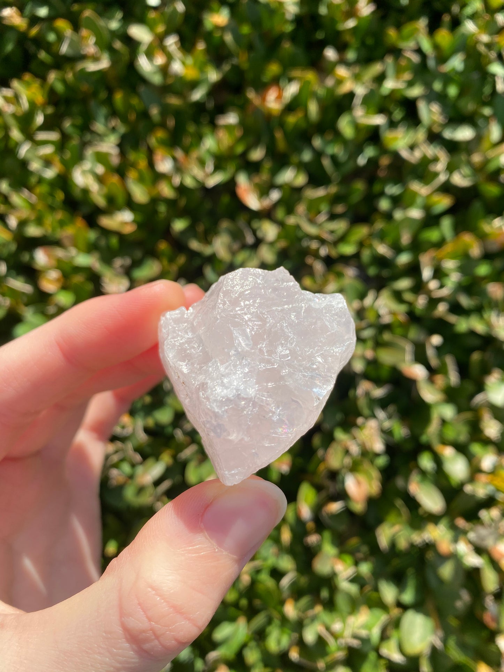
Operator: Determine whether the green leaf at 415,633 is wider than 4 cm. Return a boolean.
Robot: false
Operator: How far is the green leaf at 415,633 from me, looking through this camera? Report lengths in cm.
Robot: It's about 25.7 cm away.
